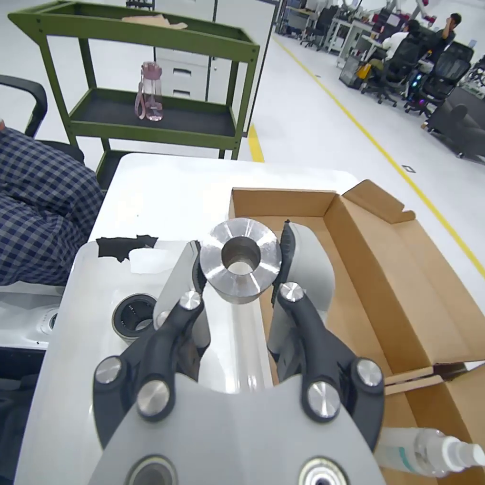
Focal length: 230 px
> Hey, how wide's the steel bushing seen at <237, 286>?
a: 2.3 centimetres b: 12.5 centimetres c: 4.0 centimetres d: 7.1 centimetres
c: 4.0 centimetres
